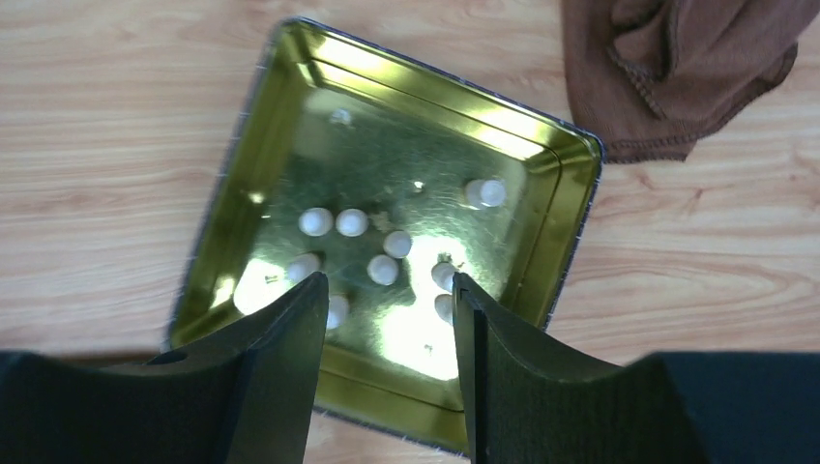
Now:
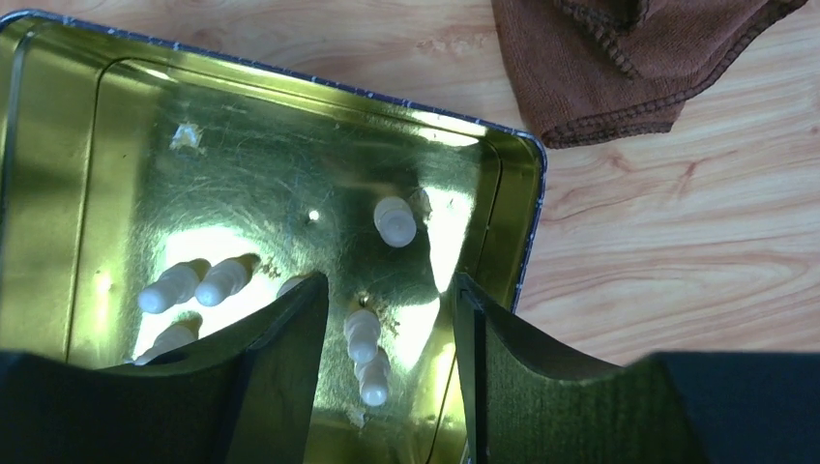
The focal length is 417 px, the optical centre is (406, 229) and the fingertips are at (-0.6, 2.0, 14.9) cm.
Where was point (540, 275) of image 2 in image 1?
[580, 258]
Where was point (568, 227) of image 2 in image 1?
[604, 225]
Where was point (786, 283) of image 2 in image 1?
[771, 295]
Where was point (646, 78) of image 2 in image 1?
[669, 119]
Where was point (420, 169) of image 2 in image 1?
[501, 162]
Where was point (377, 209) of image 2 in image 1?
[468, 186]
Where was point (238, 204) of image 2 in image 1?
[369, 169]
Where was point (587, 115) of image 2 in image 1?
[626, 139]
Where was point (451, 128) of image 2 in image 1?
[525, 136]
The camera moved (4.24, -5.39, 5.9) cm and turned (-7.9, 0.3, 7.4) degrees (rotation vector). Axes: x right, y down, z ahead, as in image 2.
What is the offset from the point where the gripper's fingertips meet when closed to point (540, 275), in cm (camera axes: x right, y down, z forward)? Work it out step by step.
Same point in image 1: (580, 258)
Lens distortion: small
Without the rotation = (580, 258) rotated by (7.9, -0.3, -7.4) degrees = (577, 178)
Parallax in y = 178 - 275 = -97 px
Pixels from centre = 178 - 229 = -51 px
Depth = (focal length * move down - pixels from centre * move ahead) / parallax = (417 * (-5.39) - (-51) * 5.9) / (-97) = (-2247.63 - (-300.9)) / (-97) = -1946.73 / (-97) = 20.1 cm
Right of the camera = (x - centre x) * depth / focal length = (540 - 406) * 20.1 / 417 = 6.5 cm
Down from the camera = (y - centre y) * depth / focal length = (275 - 229) * 20.1 / 417 = 2.2 cm
Offset = (right, down, depth) - fingertips = (6.5, 2.2, 20.1) - (-0.6, 2.0, 14.9) = (7.1, 0.2, 5.2) cm
Between the fingers? no
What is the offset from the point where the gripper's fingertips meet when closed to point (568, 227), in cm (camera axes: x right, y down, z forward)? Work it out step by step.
Same point in image 1: (604, 225)
Lens distortion: small
Without the rotation = (604, 225) rotated by (7.9, -0.3, -7.4) degrees = (598, 141)
Parallax in y = 141 - 227 = -86 px
Pixels from centre = 141 - 229 = -88 px
Depth = (focal length * move down - pixels from centre * move ahead) / parallax = (417 * (-5.39) - (-88) * 5.9) / (-86) = (-2247.63 - (-519.2)) / (-86) = -1728.43 / (-86) = 20.1 cm
Right of the camera = (x - centre x) * depth / focal length = (568 - 406) * 20.1 / 417 = 7.8 cm
Down from the camera = (y - centre y) * depth / focal length = (227 - 229) * 20.1 / 417 = -0.1 cm
Offset = (right, down, depth) - fingertips = (7.8, -0.1, 20.1) - (-0.6, 2.0, 14.9) = (8.4, -2.1, 5.2) cm
Between the fingers? no
